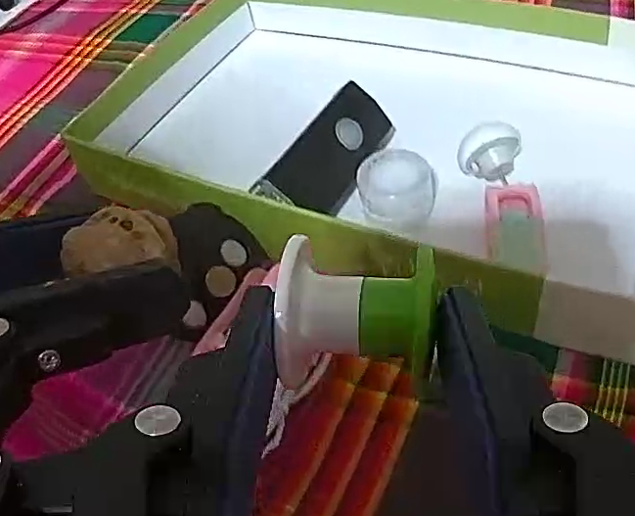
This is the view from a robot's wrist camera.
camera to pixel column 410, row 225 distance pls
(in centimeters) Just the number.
22.1
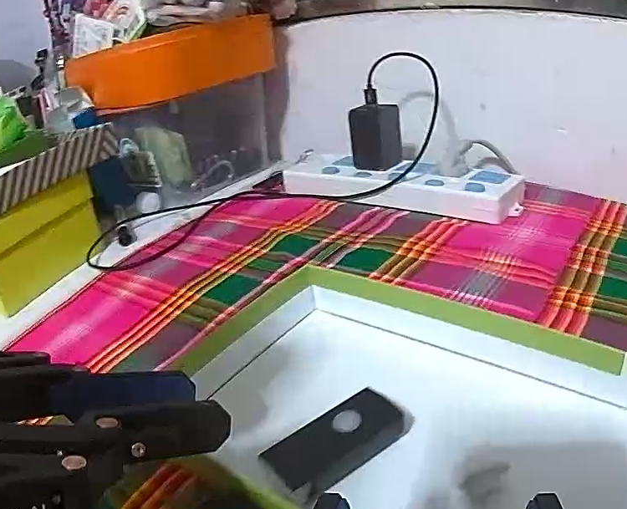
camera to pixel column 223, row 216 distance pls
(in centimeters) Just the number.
56.1
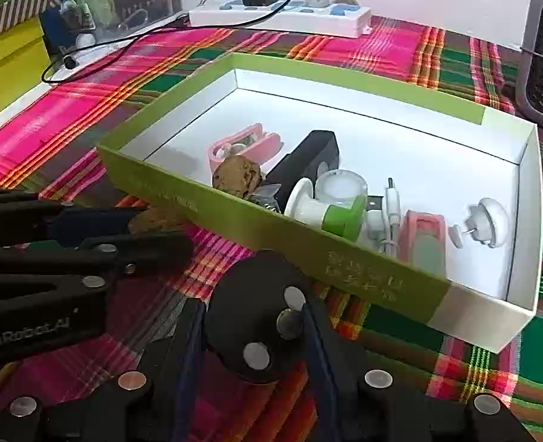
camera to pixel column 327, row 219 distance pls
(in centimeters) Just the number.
16.0
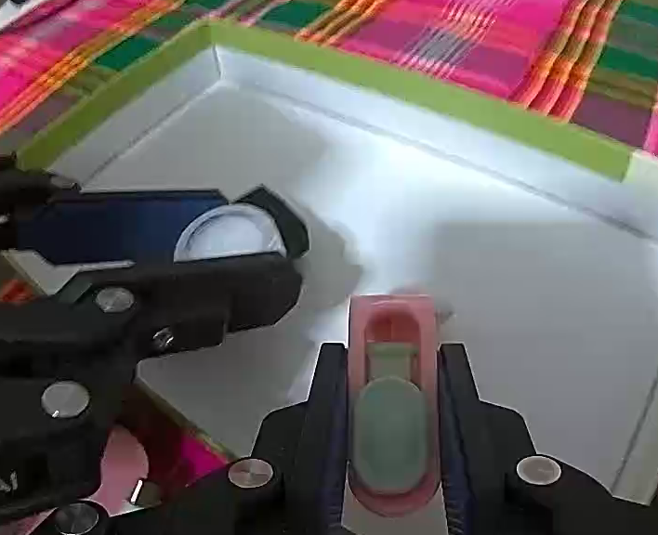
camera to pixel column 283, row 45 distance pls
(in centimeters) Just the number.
23.8
